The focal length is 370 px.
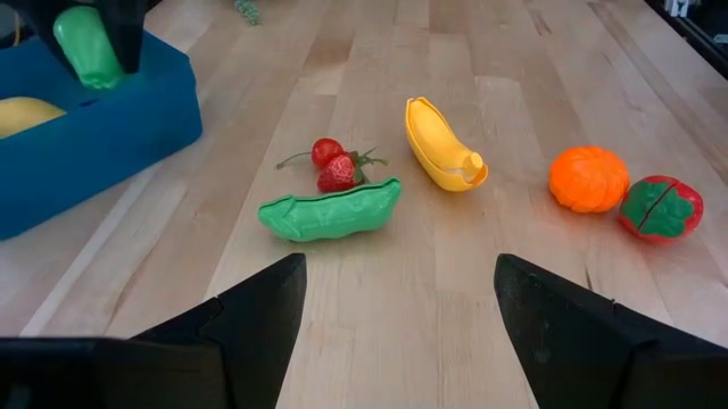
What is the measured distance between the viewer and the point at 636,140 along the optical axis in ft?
1.065

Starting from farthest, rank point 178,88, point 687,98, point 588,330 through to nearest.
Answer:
point 687,98 > point 178,88 > point 588,330

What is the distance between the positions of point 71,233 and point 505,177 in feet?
1.029

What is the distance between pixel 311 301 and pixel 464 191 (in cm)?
14.1

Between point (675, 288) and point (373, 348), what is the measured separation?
0.192 metres

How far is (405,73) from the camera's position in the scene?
394 millimetres

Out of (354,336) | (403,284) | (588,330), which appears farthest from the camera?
(403,284)

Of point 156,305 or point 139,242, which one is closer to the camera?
point 156,305

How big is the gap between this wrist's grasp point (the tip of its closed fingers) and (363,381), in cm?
10.4

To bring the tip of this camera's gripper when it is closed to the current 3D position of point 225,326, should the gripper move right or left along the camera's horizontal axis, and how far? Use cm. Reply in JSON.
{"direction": "left", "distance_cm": 3.5}

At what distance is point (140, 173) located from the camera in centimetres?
28.5

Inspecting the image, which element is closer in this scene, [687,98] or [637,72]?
[687,98]

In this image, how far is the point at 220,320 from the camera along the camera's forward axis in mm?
65

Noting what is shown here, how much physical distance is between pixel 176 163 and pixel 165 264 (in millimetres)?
99

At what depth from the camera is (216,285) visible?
0.221m

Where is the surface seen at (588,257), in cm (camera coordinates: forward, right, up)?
(24.0, 14.5, -3.2)

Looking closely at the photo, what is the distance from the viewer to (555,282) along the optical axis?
0.279 ft

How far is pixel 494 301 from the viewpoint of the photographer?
8.60 inches

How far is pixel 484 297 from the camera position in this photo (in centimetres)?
22.0

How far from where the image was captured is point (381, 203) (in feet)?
0.763

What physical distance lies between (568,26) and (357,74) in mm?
301

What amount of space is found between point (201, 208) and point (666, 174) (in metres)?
0.363

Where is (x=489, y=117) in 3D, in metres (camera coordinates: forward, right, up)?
(0.343, 0.114, 0.085)

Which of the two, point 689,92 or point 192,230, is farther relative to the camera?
point 689,92

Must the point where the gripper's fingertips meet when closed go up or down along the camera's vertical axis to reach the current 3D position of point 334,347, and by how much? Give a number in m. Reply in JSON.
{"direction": "down", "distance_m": 0.056}

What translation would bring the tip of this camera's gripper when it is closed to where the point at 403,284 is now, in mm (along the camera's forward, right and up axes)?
(115, 12, -27)

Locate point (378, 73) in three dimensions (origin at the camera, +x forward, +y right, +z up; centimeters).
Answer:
(39.4, 1.1, 14.5)
